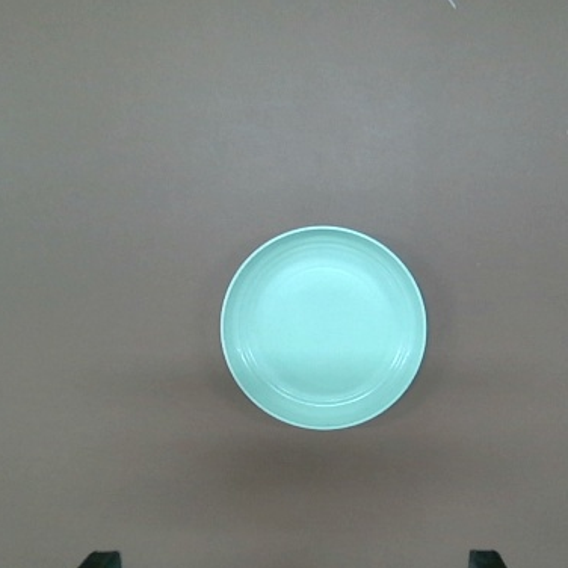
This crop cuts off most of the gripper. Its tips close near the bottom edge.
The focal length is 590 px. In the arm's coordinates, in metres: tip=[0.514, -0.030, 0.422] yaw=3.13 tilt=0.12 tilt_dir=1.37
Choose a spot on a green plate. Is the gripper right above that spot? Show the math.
Green plate: pixel (324, 316)
Where the gripper would land: (332, 315)
Error right in the image ≈ -0.009 m
Error up in the image ≈ -0.001 m
Image right, in the arm's axes = (cos(yaw), sin(yaw)) = (cos(3.13), sin(3.13)) = (-1.000, 0.012)
Image up, in the arm's axes = (-sin(yaw), cos(yaw)) = (-0.012, -1.000)
Move = error right × image right + error up × image up = -0.009 × (-1.000, 0.012) + (-0.001) × (-0.012, -1.000) = (0.009, 0.001) m
Target = tip + move = (0.514, -0.030) + (0.009, 0.001) = (0.523, -0.029) m
Distance to move = √(0.009² + 0.001²) = 0.009 m
Lined up (within 0.02 m)? 0.009 < 0.02, so yes
